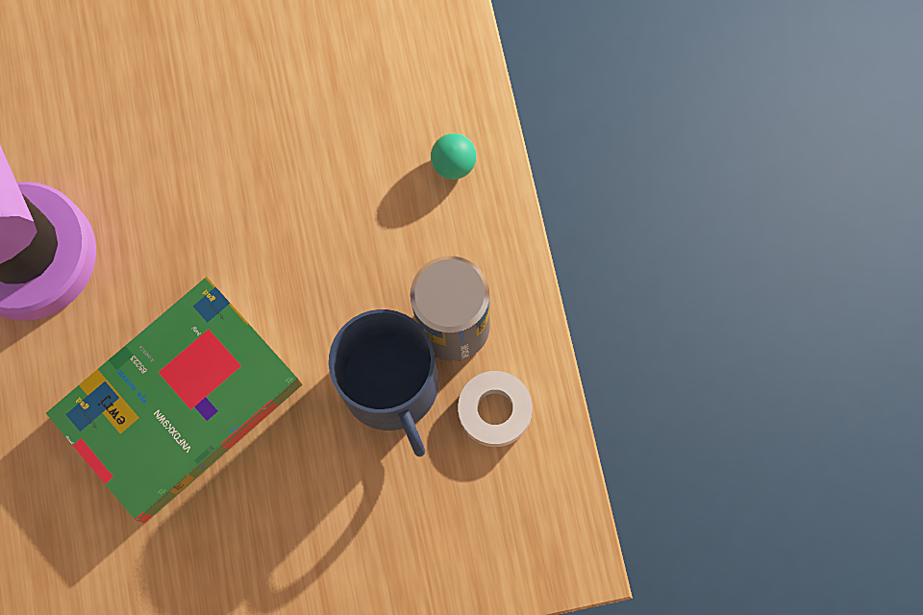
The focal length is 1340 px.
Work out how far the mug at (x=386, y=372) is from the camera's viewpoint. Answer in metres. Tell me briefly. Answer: 1.21 meters or so.
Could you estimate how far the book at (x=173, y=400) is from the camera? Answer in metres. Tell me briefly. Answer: Roughly 1.18 meters.
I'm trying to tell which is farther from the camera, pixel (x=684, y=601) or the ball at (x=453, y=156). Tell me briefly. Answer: pixel (x=684, y=601)
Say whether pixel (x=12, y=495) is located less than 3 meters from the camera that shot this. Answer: yes
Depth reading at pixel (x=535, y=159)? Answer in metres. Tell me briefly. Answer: About 2.07 meters from the camera.
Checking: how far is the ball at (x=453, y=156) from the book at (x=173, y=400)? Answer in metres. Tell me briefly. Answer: approx 0.33 meters
